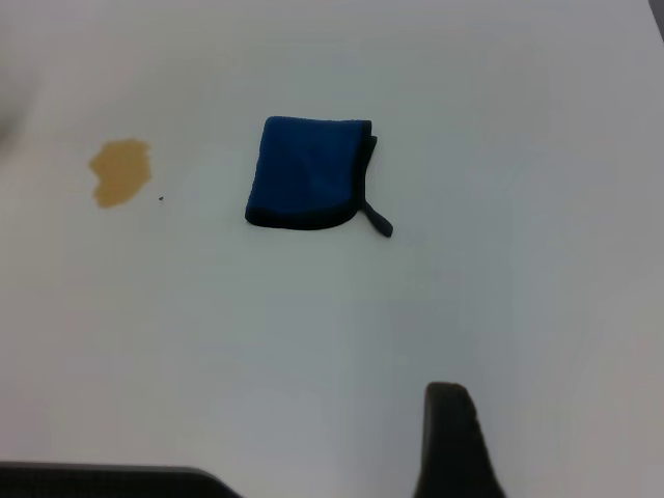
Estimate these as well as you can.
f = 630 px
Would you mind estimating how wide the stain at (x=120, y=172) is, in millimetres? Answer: Around 51 millimetres, I'd say.
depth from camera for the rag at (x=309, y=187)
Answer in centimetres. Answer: 57.9 centimetres or so.
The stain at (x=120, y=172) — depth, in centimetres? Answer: It's about 60.8 centimetres away.
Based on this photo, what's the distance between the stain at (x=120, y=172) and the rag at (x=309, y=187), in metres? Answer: Best guess: 0.185 metres.
